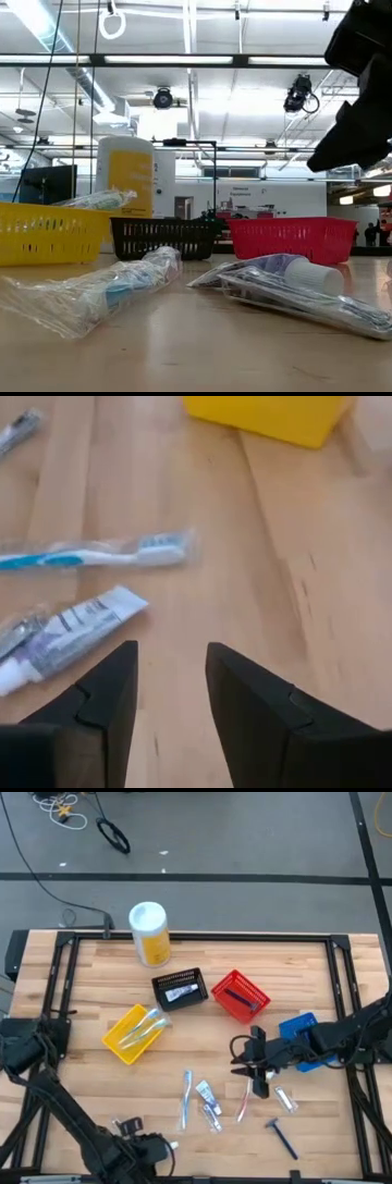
<question>Exercise: find the lateral displacement from the fingertips to the wrapped toothbrush seen at (x=84, y=554).</question>
<answer>left: 5 cm</answer>
<question>Distance the end effector must still advance to draw level with the white tube seen at (x=67, y=631)?</question>
<answer>about 9 cm</answer>
<question>Robot, how far forward along the approach axis is the wrapped toothbrush seen at (x=84, y=554) from your fingertips?</question>
<answer>about 15 cm</answer>
